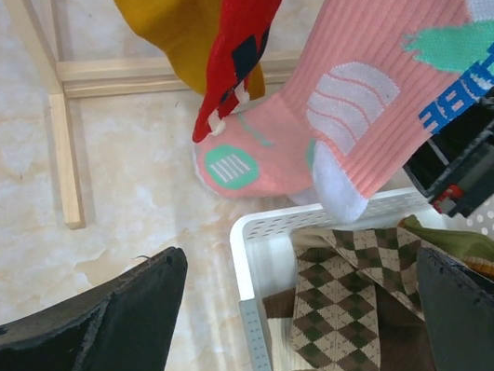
If this photo were rotated 90 degrees clockwise, would the pink sock located at (383,103) end up nearer the bottom or top?
Answer:
Bottom
Does dragging the argyle sock located at (346,308) rightward take it away from the middle of the image?
Answer:
Yes
Suppose both were swapped for identical balls at the same spots. Which ball would appear larger, the argyle sock located at (346,308) or the pink sock located at (383,103)?
Answer:
The pink sock
Is a rightward sweep from the image centre the one that risks meeting the argyle sock located at (346,308)?
Answer:
Yes
